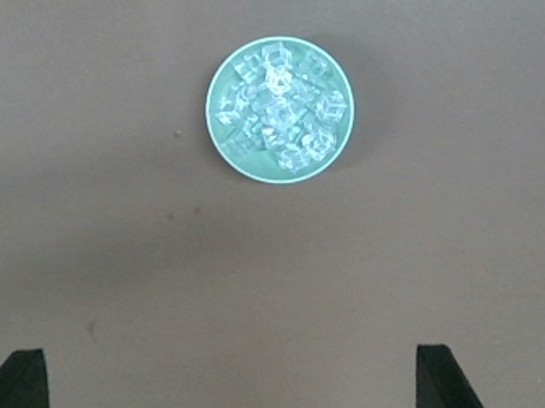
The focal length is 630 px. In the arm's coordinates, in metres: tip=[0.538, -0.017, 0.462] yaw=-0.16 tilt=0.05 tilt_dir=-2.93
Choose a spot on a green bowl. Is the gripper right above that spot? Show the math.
Green bowl: at (261, 167)
Going straight down, the gripper lands at: (279, 132)
Error right in the image ≈ -0.017 m
Error up in the image ≈ -0.032 m
Image right, in the arm's axes = (cos(yaw), sin(yaw)) = (cos(-0.16), sin(-0.16)) = (0.987, -0.159)
Image up, in the arm's axes = (-sin(yaw), cos(yaw)) = (0.159, 0.987)
Move = error right · image right + error up · image up = -0.017 · (0.987, -0.159) + (-0.032) · (0.159, 0.987) = (-0.022, -0.029) m
New position = tip + move = (0.538, -0.017) + (-0.022, -0.029) = (0.516, -0.046) m
Distance to move = √((-0.022)² + (-0.029)²) = 0.036 m
Lined up (within 0.02 m)? 0.036 ≥ 0.02, so no
